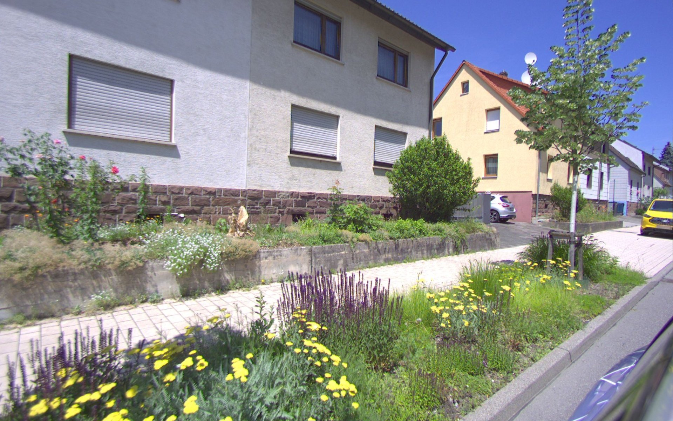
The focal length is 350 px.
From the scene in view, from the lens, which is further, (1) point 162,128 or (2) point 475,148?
(2) point 475,148

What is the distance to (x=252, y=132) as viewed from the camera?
28.0 feet

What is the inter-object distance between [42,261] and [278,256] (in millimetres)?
3043

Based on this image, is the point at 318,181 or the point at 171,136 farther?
the point at 318,181

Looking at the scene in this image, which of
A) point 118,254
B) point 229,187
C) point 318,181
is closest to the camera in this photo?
point 118,254

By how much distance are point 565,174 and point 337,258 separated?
22681 mm

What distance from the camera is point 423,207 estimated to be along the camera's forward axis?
10.7m

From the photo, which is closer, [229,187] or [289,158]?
[229,187]

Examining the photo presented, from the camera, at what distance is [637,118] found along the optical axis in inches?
243

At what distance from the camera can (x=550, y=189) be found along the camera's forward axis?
2132 cm

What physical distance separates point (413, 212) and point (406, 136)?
2.85 m

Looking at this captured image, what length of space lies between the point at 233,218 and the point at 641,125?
7.42 meters

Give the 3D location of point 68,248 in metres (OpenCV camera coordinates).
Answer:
(-3.19, 0.49, 4.22)

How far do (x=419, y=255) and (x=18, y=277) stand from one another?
283 inches

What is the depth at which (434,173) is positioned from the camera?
398 inches

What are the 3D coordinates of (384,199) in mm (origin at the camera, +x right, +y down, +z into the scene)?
(1766, -220, 11674)

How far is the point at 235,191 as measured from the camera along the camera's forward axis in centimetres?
822

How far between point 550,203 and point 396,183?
633 inches

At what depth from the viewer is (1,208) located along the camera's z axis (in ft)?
18.3

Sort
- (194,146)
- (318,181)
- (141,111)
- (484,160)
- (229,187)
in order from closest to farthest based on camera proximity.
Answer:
(141,111) → (194,146) → (229,187) → (318,181) → (484,160)

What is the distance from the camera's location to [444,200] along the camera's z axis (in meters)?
10.1

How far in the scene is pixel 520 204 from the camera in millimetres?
20668

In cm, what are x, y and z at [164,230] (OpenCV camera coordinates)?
(-248, 34, 514)
